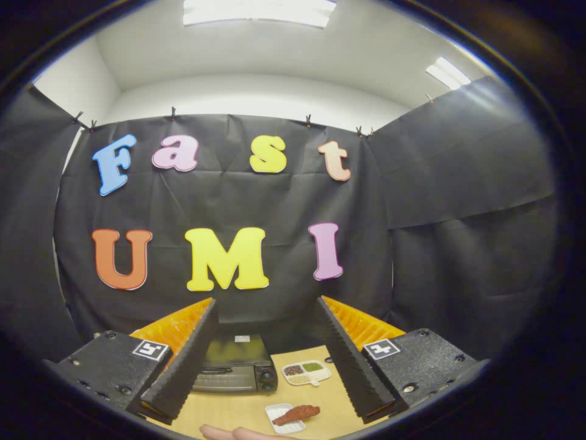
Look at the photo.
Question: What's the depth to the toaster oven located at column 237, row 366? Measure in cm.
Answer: 35.2 cm

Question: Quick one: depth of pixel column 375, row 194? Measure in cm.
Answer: 110.2 cm

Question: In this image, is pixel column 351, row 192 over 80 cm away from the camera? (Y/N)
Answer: Y

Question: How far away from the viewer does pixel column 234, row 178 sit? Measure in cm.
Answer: 86.3 cm

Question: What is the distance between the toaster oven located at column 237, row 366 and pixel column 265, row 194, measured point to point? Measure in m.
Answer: 0.799 m

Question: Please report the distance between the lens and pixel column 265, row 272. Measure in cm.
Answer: 80.3 cm

